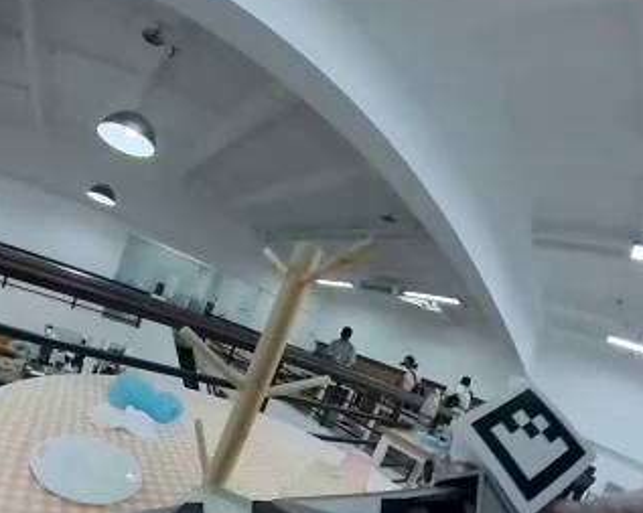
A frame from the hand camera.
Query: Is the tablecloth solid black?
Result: No, it's checkered.
Query: Depth estimate for the surface at <431, 98>, please. [metres] Reply in plain English.
Result: 2.11 m from the camera.
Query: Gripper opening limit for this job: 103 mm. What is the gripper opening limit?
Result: 103 mm
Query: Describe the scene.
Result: A wooden rack with several pegs stands on a round table with a checkered cloth, beside a white plate and a blue item. Behind it are dark railings and a few people in a large white room with hanging lamps. A black-and-white square marker is at the lower right.
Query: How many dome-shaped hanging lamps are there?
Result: Two
